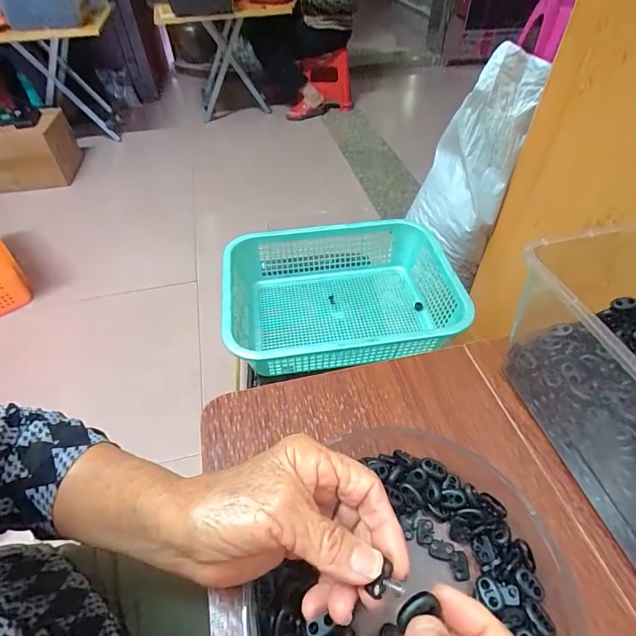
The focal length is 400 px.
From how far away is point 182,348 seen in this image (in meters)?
1.526

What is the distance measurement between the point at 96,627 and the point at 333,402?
260 millimetres

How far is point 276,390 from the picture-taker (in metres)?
0.402

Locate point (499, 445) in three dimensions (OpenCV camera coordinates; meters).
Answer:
(0.168, 0.118, 0.366)

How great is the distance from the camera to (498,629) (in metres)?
0.176

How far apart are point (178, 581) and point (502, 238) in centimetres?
86.7

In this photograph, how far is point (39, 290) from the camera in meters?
1.557

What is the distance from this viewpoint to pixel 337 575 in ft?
0.623

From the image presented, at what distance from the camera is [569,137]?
2.211 feet

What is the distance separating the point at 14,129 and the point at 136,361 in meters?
1.357

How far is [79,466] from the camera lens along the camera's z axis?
10.36 inches

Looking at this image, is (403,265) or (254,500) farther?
(403,265)

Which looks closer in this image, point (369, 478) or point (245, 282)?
point (369, 478)

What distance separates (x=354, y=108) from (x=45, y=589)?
2.857 meters

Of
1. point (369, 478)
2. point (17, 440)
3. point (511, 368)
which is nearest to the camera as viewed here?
point (369, 478)

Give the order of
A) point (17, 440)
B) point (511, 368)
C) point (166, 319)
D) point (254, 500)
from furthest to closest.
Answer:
1. point (166, 319)
2. point (511, 368)
3. point (17, 440)
4. point (254, 500)

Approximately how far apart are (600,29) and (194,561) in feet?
2.769

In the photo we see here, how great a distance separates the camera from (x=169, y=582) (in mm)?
362

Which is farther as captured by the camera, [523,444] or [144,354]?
[144,354]

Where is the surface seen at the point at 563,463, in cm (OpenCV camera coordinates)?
(22.1, 13.1, 35.7)

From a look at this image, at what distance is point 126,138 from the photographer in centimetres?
245.6

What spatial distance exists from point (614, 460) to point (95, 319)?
4.961 feet

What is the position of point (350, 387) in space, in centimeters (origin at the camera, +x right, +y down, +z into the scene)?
(3.4, 7.1, 40.5)
